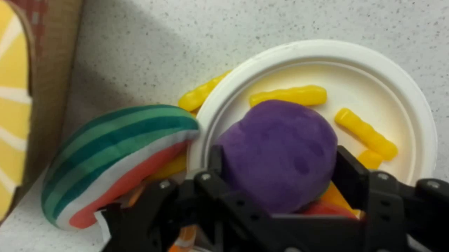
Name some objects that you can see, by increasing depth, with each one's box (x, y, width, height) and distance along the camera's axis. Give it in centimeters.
- watermelon slice plush toy: [41, 105, 158, 124], 13.9 cm
- white plate: [187, 40, 250, 144], 17.5 cm
- orange plastic object: [249, 85, 78, 22], 17.7 cm
- orange plastic object: [178, 70, 52, 42], 18.3 cm
- orange plastic object: [334, 108, 64, 52], 18.6 cm

